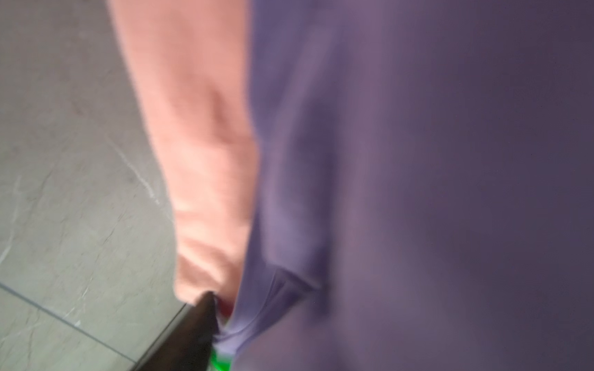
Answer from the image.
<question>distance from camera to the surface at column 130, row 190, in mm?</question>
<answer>210 millimetres, roughly.</answer>
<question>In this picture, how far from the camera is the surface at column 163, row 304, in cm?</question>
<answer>Looks like 38.7 centimetres.</answer>
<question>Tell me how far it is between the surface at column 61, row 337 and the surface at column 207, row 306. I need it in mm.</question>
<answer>Around 266 millimetres.</answer>
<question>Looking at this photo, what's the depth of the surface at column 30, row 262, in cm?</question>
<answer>Its depth is about 16.6 centimetres.</answer>
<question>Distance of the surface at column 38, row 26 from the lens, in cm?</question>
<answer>10.7 centimetres.</answer>
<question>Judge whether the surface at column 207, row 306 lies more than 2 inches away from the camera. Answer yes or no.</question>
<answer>Yes</answer>
